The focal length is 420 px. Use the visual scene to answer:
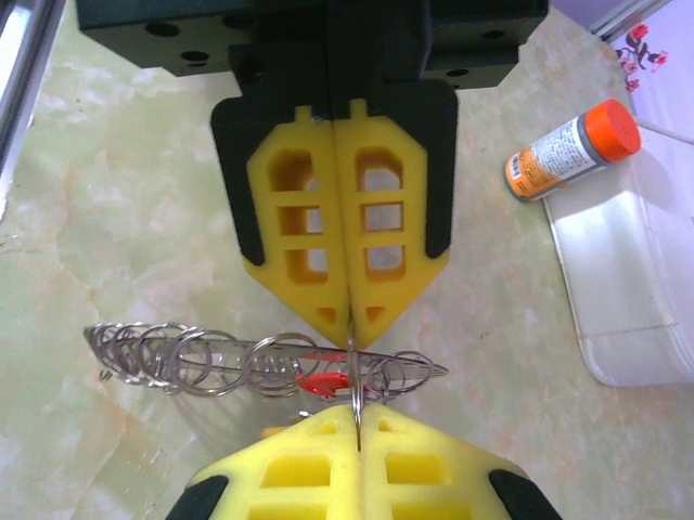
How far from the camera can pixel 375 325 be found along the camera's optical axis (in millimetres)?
113

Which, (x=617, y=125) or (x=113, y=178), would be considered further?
(x=617, y=125)

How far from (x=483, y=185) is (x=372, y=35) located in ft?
1.147

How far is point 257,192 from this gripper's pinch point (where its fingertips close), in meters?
0.058

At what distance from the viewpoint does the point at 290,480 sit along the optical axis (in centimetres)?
7.3

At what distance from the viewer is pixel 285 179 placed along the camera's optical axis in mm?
104

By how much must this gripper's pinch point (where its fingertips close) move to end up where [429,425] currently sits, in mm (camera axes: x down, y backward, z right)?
(82, -209, 56)

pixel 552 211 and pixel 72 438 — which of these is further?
pixel 552 211

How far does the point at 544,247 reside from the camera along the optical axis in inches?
16.96

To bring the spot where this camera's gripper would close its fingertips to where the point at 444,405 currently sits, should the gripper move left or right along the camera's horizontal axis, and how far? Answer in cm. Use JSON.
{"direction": "right", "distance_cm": 6.8}

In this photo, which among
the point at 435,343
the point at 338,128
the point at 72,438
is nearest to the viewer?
the point at 338,128

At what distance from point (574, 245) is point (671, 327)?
110 mm

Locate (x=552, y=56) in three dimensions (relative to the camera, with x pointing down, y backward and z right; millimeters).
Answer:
(-276, -565, 274)

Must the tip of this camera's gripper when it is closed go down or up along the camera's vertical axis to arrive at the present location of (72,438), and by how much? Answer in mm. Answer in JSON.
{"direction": "down", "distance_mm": 49}

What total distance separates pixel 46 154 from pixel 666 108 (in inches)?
30.85

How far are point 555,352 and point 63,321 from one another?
38.7 cm

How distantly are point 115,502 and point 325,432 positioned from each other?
0.599ft

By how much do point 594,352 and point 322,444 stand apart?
0.408 metres

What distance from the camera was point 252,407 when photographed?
0.245m

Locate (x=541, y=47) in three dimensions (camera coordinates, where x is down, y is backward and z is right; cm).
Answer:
(-28.6, -55.9, 25.6)

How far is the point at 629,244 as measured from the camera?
37.3cm

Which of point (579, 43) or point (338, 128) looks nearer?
point (338, 128)

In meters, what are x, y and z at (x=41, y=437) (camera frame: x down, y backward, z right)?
(0.082, -0.195, -0.144)

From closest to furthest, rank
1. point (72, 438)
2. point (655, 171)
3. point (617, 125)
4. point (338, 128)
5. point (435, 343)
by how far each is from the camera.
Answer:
1. point (338, 128)
2. point (72, 438)
3. point (435, 343)
4. point (617, 125)
5. point (655, 171)

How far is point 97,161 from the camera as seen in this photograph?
24.1cm

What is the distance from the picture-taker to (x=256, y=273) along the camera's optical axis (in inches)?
4.23

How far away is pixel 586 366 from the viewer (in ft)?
1.343
